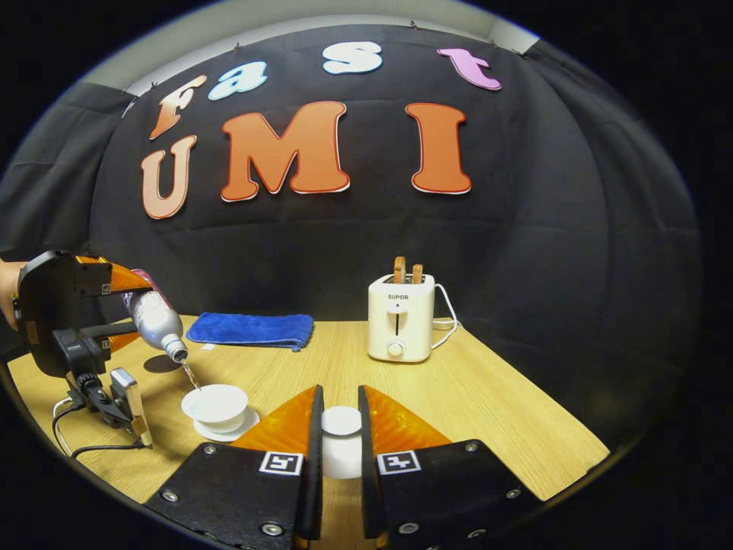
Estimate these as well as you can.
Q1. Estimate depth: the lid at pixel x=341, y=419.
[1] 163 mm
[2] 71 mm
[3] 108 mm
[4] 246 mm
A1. [3] 108 mm

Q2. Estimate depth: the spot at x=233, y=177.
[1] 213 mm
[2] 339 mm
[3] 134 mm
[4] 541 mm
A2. [4] 541 mm

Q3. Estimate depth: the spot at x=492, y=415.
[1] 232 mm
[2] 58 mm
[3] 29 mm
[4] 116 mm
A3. [1] 232 mm

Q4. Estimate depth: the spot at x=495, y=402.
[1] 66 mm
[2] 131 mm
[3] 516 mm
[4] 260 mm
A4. [4] 260 mm

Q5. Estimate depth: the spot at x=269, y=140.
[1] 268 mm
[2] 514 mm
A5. [2] 514 mm

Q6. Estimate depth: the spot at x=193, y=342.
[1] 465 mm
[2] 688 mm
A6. [1] 465 mm

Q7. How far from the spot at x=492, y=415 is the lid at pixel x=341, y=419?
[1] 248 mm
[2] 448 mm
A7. [1] 248 mm

